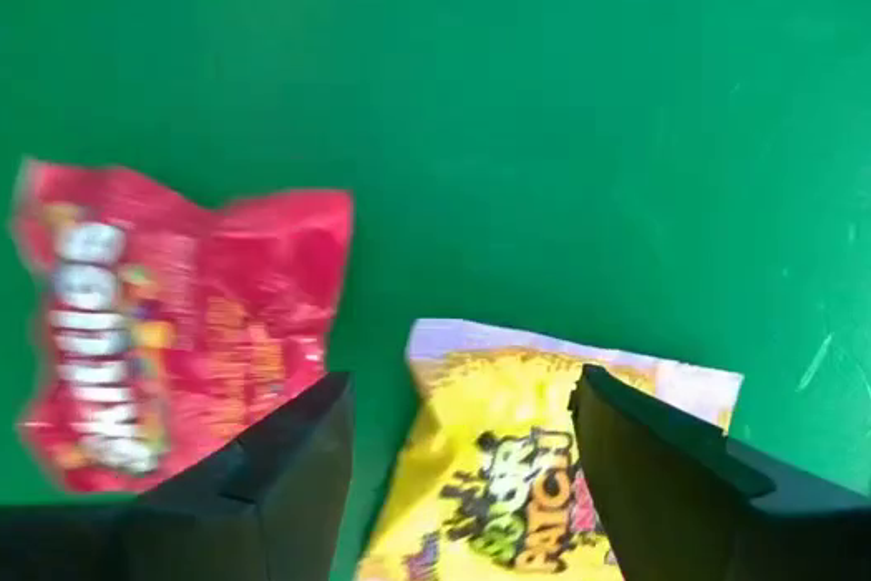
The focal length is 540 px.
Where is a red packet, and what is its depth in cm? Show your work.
Location: (163, 339)
Edge pixels: (36, 323), (324, 350)
Size in the image = sqrt((324 - 36)**2 + (350 - 323)**2) = 289 px
Real size ~ 5.8 cm
Depth = focal length * real size / size in the image = 540 * 5.8 / 289 = 10.8 cm
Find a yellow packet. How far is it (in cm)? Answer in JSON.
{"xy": [518, 483], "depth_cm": 12.4}
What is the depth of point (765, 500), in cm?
5.7
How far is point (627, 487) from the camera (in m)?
0.081
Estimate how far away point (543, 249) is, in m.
0.130
